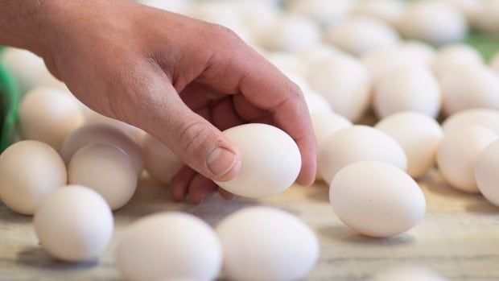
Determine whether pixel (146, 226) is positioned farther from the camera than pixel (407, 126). no
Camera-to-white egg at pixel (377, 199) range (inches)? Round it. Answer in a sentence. The z-distance from the camera to the white egg at pixel (377, 199) is 26 inches.
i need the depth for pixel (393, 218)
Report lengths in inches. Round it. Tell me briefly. In camera coordinates, pixel (393, 218) has a depth of 26 inches.
